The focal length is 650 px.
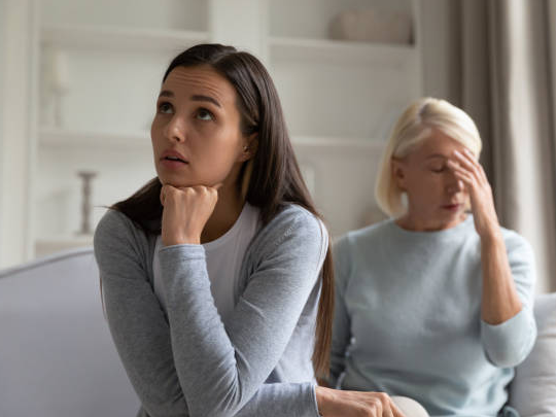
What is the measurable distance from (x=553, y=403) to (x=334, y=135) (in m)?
2.08

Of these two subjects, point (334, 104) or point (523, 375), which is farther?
point (334, 104)

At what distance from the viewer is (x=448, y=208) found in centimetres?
148

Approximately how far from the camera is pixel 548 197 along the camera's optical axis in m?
2.22

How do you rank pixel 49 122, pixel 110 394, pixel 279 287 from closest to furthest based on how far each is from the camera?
1. pixel 279 287
2. pixel 110 394
3. pixel 49 122

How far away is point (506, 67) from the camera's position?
229 centimetres

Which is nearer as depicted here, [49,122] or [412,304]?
[412,304]

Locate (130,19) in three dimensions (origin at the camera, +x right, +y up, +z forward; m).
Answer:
(-0.70, 0.89, 3.08)

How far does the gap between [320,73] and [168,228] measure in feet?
7.79

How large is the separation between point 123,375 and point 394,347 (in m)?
0.59

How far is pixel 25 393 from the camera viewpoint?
135 centimetres

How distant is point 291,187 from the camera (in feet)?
3.88

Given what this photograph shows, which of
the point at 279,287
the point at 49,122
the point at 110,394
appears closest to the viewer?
the point at 279,287

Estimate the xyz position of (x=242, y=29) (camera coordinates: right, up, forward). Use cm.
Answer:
(-16, 82, 299)

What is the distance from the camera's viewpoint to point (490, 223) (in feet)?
4.59

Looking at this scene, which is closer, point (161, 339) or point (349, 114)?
point (161, 339)

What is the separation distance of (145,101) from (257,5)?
0.69 metres

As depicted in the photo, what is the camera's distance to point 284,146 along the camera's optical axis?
116 cm

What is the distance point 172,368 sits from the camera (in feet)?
3.30

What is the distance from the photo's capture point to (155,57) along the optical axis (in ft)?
10.2

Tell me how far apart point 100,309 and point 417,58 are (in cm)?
213

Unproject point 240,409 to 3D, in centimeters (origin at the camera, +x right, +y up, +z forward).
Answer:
(-6, -31, 99)

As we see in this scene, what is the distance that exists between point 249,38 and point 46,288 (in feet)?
6.13
